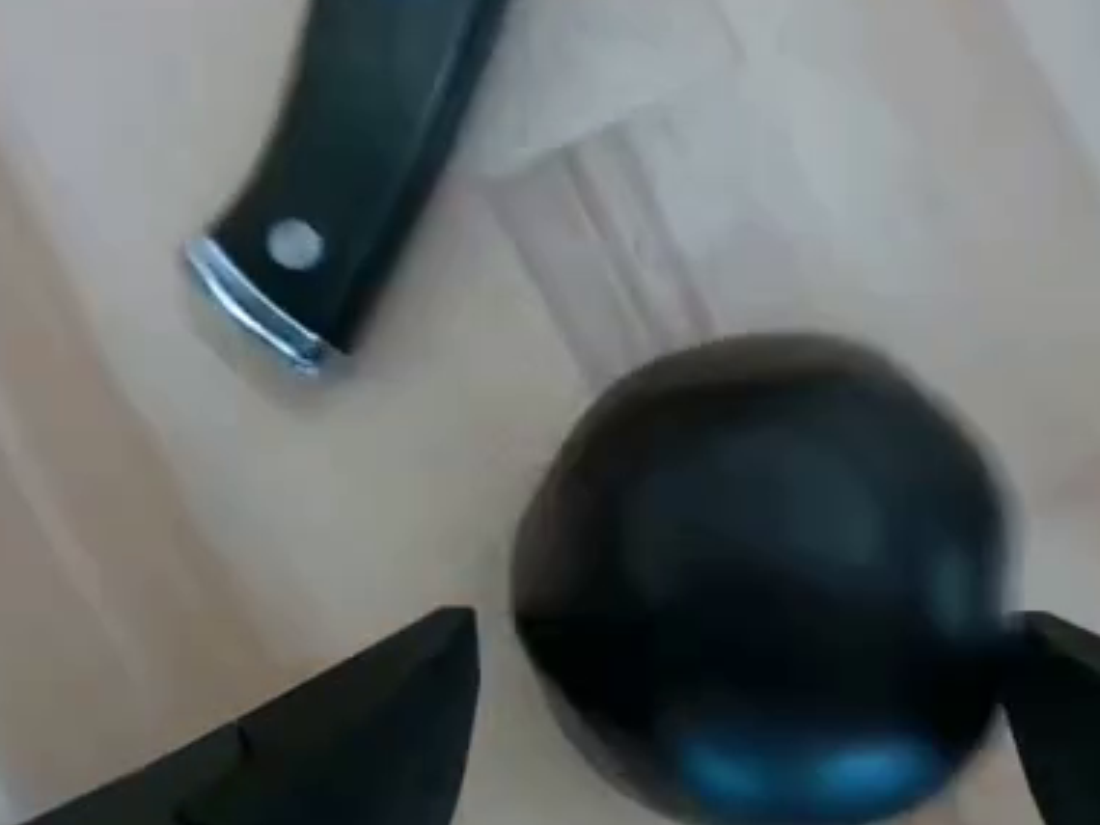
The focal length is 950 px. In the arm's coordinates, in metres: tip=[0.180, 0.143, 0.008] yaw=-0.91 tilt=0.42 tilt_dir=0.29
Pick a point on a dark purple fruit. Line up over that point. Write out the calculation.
Dark purple fruit: pixel (762, 577)
Spot straight below the gripper: (749, 645)
Offset right in the picture ≈ -0.005 m
Offset up in the picture ≈ 0.010 m
Picture right, in the arm's axes = (cos(yaw), sin(yaw)) = (cos(-0.91), sin(-0.91)) = (0.614, -0.790)
Picture up, in the arm's axes = (-sin(yaw), cos(yaw)) = (0.790, 0.614)
Move = offset right * picture right + offset up * picture up = -0.005 * (0.614, -0.790) + 0.010 * (0.790, 0.614) = (0.005, 0.010) m
Target = tip + move = (0.180, 0.143) + (0.005, 0.010) = (0.185, 0.153) m
Distance to move = sqrt(0.005^2 + 0.010^2) = 0.011 m
Lined up already (within 0.02 m)? 0.011 < 0.02, so yes
